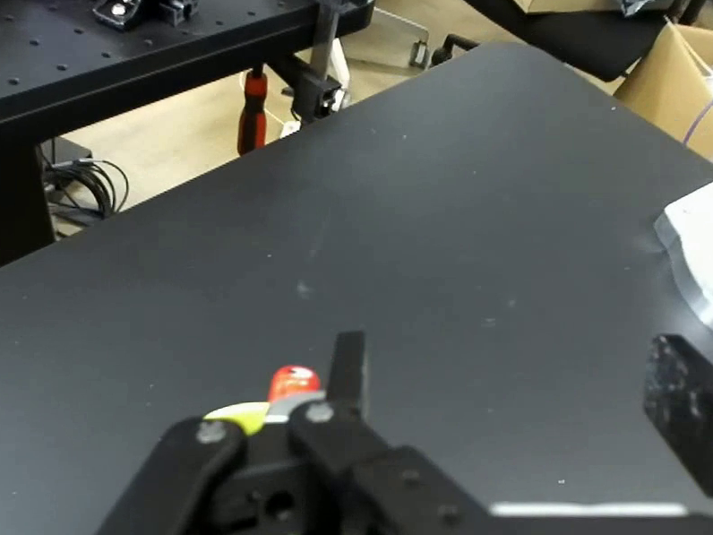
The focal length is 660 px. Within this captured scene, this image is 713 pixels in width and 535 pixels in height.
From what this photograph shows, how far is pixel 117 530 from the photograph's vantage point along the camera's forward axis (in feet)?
0.293

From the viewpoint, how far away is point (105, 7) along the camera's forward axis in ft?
1.501

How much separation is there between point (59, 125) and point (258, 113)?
25.2cm

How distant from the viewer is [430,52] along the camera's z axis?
2136 millimetres

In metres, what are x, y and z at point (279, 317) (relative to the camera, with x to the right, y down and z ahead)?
(-0.048, 0.031, 0.411)

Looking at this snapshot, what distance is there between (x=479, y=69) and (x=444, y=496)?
24.36 inches

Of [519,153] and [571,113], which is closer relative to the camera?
[519,153]

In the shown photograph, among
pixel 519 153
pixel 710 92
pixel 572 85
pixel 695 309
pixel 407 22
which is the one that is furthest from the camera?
pixel 407 22

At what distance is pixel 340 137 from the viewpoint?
537mm

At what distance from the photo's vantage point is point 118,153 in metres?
1.577

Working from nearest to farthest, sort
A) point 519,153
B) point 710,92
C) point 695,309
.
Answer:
point 695,309 → point 519,153 → point 710,92

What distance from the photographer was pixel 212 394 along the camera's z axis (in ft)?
1.208

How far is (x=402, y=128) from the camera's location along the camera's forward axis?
1.850ft

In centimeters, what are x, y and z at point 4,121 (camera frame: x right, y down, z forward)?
(-20.5, -8.5, 40.0)

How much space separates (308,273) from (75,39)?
212mm

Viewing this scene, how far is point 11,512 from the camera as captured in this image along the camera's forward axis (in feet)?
1.017

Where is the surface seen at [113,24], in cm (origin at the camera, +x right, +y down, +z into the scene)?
(-16.1, -16.1, 45.3)

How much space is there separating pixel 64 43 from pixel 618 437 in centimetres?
43.1

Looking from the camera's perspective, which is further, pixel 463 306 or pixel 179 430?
pixel 463 306

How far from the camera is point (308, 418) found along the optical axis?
0.117m

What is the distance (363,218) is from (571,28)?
3.938 ft

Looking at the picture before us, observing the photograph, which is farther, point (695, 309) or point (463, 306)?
point (695, 309)

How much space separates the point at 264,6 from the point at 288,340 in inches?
10.69
